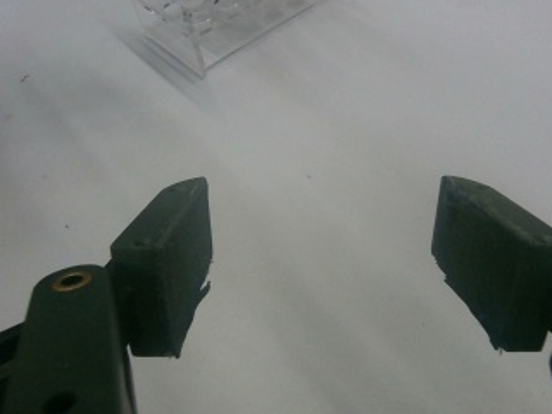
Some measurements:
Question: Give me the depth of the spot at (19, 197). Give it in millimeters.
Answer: Somewhere near 228 millimeters.

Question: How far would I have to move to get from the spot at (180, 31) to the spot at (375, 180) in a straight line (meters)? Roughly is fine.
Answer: roughly 0.16 meters

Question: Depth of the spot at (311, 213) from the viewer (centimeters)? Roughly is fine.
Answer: The spot at (311, 213) sits about 20 centimeters away.

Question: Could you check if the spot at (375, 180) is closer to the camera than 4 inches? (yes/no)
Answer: No.

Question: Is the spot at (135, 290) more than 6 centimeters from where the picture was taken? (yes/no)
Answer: Yes.

